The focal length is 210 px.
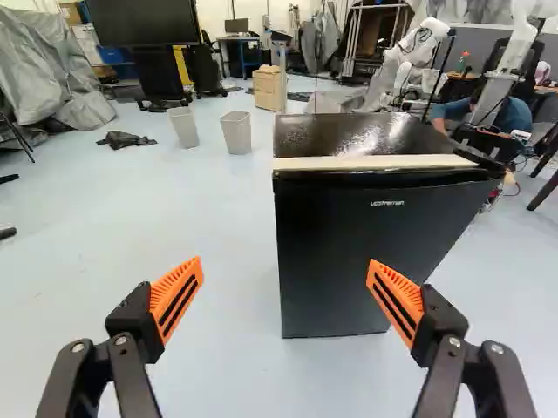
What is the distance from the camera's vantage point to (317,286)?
647 millimetres

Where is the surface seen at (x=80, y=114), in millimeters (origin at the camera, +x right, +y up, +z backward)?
(-3092, 1551, -3017)

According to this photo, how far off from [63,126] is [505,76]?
4.892 meters

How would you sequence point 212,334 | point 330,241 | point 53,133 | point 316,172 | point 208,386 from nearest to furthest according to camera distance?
1. point 316,172
2. point 330,241
3. point 208,386
4. point 212,334
5. point 53,133

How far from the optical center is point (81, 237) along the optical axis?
53.89 inches

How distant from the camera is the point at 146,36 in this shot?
2914 millimetres

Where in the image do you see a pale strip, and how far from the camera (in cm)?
(374, 162), 43.6 cm

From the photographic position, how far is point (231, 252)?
4.154 feet

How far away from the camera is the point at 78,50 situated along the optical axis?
9.199 feet

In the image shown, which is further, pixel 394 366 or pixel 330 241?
pixel 394 366

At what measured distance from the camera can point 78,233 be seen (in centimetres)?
139.4

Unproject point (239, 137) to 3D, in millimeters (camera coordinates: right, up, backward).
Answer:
(-500, 839, -2153)

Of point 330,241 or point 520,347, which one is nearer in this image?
point 330,241

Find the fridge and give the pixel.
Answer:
(336, 136)

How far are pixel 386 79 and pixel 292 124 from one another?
300.4 centimetres

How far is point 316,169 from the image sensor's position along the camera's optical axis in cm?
41.7

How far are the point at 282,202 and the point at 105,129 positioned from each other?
3970 mm

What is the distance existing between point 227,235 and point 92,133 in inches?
122.68

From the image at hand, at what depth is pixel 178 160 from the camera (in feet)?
7.289
